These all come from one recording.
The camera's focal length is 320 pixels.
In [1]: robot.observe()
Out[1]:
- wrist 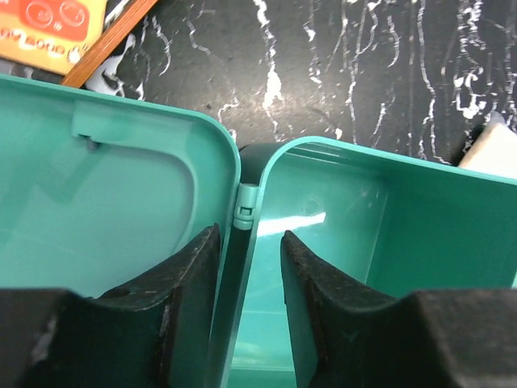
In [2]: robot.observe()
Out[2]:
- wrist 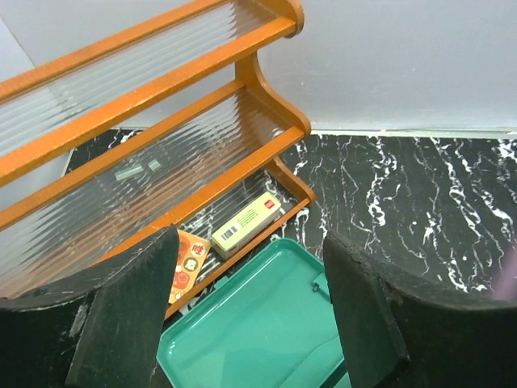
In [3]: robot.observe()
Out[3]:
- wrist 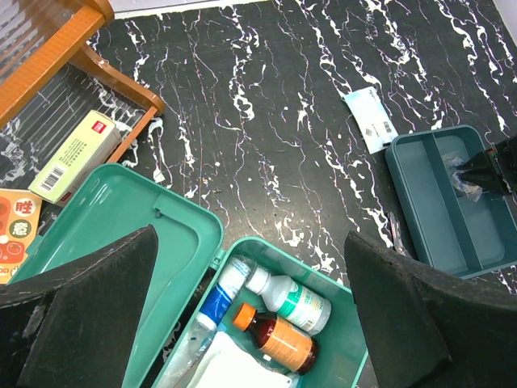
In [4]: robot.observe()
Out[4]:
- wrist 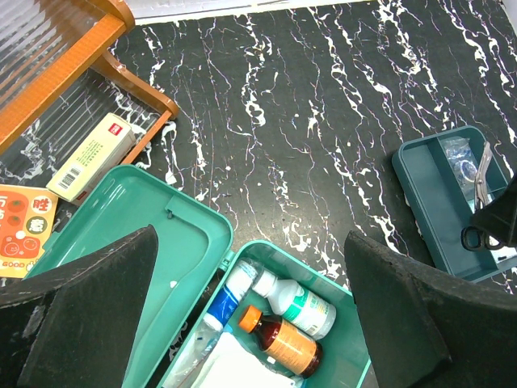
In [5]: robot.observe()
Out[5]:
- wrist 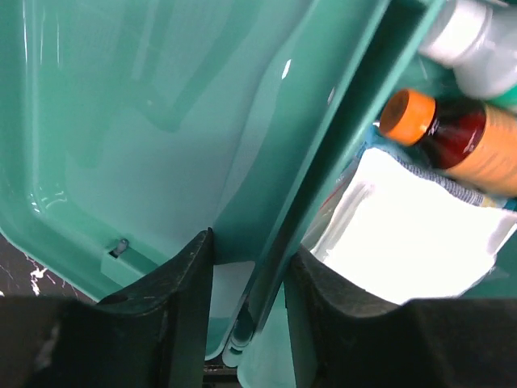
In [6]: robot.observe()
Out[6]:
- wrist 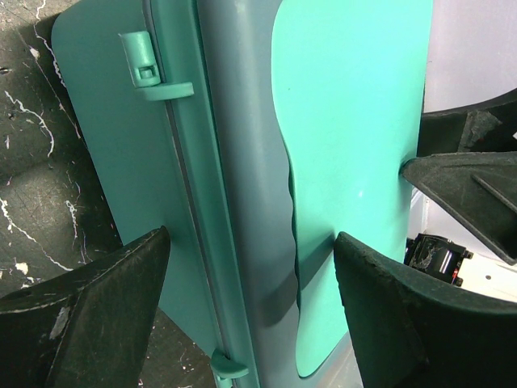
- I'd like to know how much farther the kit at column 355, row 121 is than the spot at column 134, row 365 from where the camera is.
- 2.5 cm
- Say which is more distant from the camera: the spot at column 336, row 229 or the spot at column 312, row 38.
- the spot at column 336, row 229
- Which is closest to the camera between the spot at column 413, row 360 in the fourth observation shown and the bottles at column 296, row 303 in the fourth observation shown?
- the spot at column 413, row 360 in the fourth observation shown
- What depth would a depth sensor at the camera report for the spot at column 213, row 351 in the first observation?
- 15.8 cm
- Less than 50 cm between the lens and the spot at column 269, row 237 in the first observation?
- yep
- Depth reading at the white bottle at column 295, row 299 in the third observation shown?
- 35.9 cm
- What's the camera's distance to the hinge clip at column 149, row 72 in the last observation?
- 9.4 cm
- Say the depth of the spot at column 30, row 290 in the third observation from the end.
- 7.5 cm
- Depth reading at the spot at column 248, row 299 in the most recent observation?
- 11.7 cm
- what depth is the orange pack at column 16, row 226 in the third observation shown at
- 36.1 cm
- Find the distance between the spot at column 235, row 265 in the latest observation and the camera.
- 11.2 cm
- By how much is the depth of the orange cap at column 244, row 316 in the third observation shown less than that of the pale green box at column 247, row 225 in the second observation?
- 11.1 cm
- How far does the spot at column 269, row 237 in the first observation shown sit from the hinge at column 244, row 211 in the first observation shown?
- 13.6 cm
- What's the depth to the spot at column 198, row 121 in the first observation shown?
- 15.5 cm
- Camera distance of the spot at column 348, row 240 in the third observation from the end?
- 14.4 cm
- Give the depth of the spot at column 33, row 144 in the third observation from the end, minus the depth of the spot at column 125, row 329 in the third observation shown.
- 29.8 cm
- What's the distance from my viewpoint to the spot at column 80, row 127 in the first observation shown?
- 15.5 cm
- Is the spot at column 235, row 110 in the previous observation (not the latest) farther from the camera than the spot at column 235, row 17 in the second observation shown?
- nope
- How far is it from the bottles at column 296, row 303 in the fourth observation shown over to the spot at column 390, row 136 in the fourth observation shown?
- 30.4 cm
